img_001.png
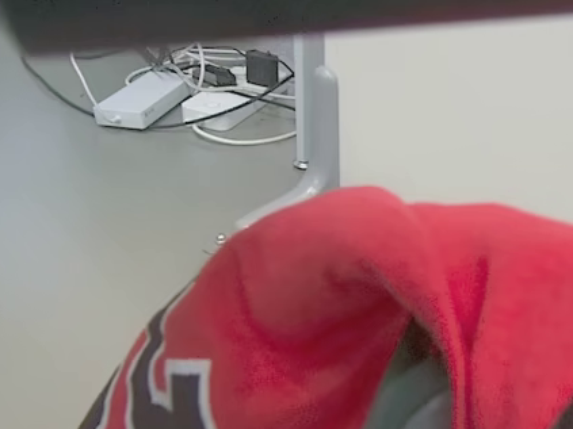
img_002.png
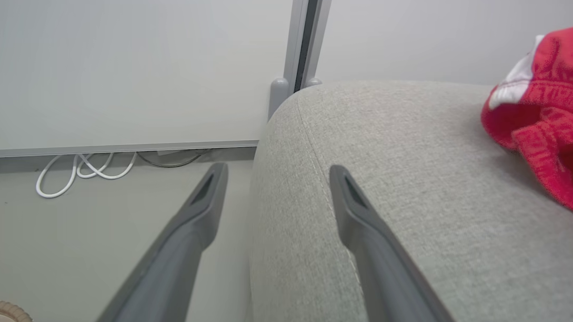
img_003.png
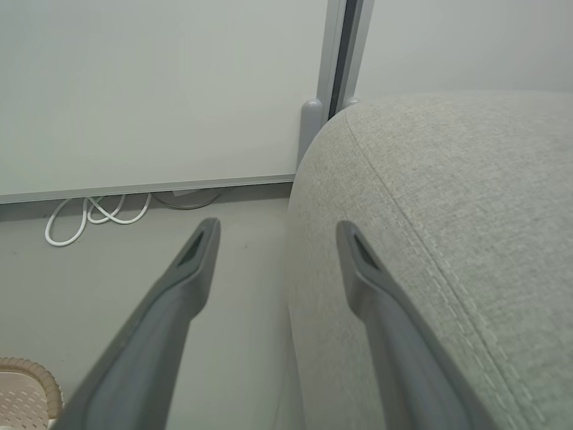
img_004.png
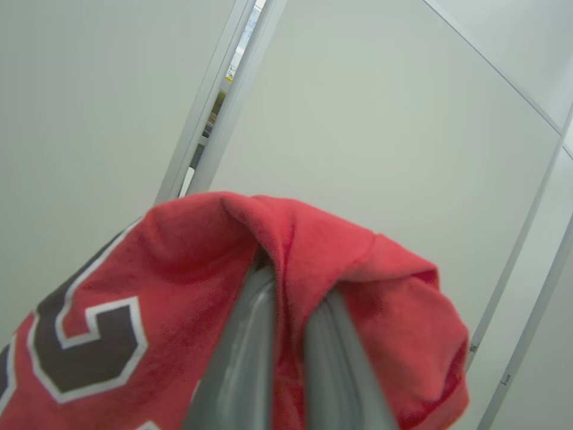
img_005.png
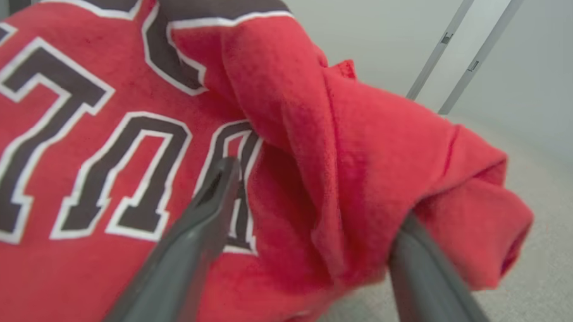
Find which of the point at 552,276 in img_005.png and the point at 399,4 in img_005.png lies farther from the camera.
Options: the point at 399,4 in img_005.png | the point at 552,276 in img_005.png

the point at 399,4 in img_005.png

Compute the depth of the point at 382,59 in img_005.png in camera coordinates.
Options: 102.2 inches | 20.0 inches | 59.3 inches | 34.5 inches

34.5 inches

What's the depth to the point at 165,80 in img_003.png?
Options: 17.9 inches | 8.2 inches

17.9 inches

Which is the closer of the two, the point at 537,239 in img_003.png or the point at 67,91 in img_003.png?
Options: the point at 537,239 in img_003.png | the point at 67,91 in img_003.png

the point at 537,239 in img_003.png

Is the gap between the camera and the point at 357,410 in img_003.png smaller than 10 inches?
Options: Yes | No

Yes

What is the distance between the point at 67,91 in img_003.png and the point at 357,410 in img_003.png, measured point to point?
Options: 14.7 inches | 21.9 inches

21.9 inches

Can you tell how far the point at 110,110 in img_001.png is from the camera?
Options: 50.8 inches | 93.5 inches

50.8 inches

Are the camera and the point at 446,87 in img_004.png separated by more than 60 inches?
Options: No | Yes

No

